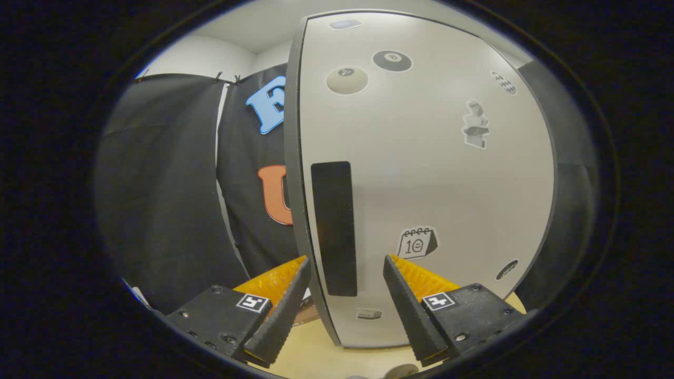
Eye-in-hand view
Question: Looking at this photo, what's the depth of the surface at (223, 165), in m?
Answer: 0.832 m

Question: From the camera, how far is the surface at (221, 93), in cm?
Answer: 77.5 cm

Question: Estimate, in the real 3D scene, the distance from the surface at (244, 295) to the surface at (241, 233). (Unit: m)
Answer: 0.954 m

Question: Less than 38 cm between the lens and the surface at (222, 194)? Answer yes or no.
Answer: No

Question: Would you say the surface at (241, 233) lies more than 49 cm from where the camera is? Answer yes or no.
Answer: Yes

